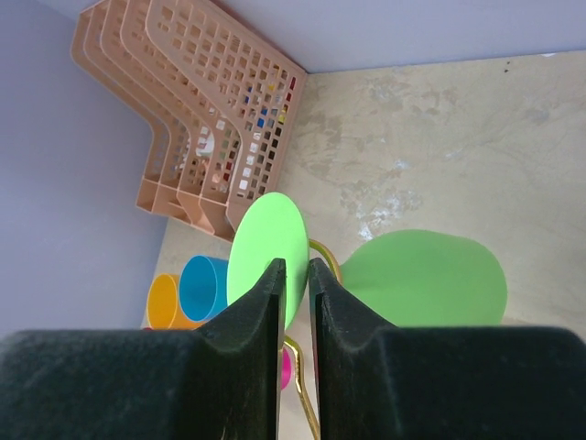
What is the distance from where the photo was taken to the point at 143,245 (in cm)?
86.9

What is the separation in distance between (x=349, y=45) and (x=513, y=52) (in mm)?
205

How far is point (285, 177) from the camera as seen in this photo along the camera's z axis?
0.62 metres

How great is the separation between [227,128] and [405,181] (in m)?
0.33

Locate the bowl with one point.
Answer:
[426,278]

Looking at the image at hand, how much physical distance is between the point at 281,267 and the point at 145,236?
0.82m

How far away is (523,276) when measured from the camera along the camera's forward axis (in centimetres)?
36.6

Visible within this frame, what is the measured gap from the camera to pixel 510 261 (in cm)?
37.6

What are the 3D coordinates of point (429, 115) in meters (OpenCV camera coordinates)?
(0.169, -0.141, 0.463)

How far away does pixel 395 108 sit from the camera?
0.50 m

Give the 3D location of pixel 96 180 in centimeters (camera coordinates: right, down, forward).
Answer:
(-43.5, -9.6, 76.5)

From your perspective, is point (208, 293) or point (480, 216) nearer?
point (480, 216)

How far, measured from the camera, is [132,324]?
89.1 cm

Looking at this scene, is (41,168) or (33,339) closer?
(33,339)

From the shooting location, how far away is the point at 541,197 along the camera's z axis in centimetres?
36.7

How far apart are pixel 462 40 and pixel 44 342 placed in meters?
0.49

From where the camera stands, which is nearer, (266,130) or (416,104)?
(416,104)

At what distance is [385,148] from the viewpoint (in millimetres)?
497
